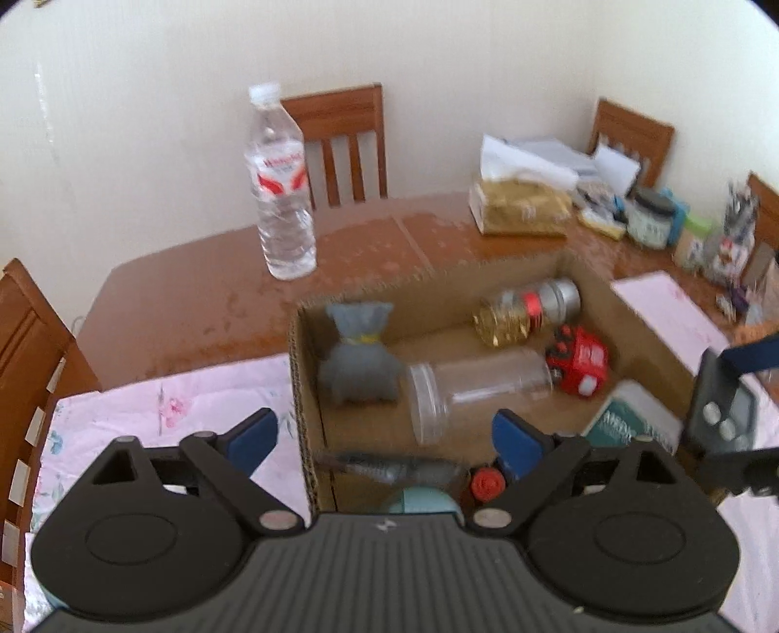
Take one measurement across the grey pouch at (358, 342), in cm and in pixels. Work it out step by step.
Physical span: about 7.0 cm
Opposite edges: (357, 303), (361, 402)
Span in pixels = sqrt((361 - 357)^2 + (402 - 303)^2) = 99 px
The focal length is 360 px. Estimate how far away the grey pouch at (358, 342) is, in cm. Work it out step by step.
Depth = focal length * physical span / span in pixels = 360 * 7.0 / 99 = 25.5 cm
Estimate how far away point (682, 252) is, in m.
0.397
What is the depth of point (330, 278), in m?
0.411
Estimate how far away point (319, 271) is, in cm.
42.1
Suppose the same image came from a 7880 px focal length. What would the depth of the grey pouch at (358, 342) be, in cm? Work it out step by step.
Depth = focal length * physical span / span in pixels = 7880 * 7.0 / 99 = 557.2 cm
